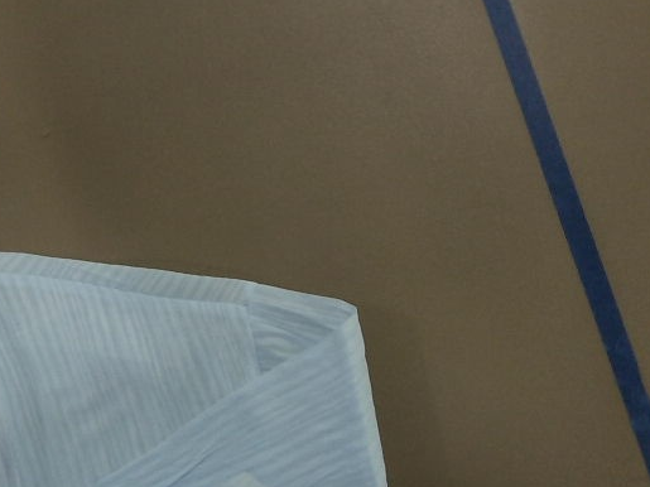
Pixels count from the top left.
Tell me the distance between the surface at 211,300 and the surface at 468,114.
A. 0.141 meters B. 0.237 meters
A
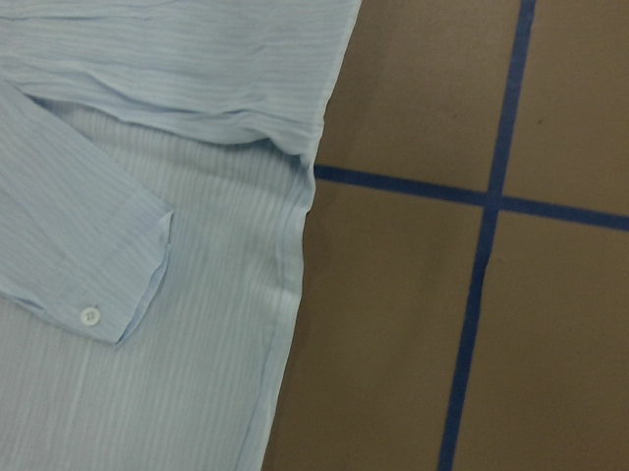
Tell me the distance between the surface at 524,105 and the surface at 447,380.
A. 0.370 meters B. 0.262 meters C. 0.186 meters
C
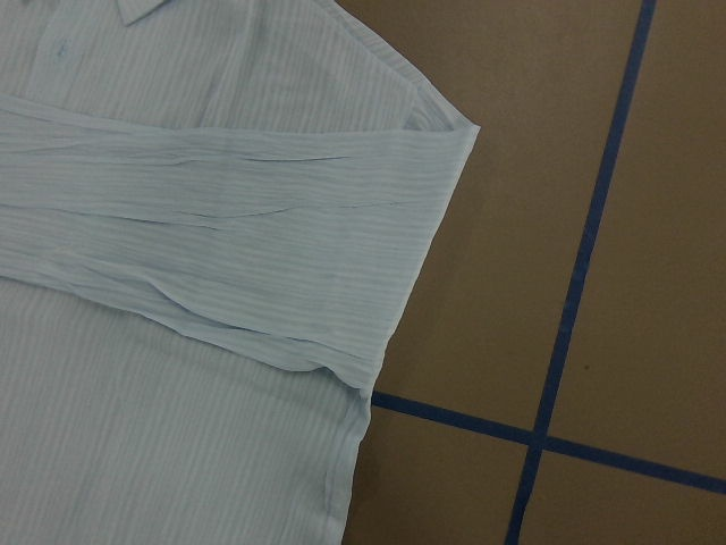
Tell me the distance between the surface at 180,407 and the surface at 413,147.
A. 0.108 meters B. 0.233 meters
B
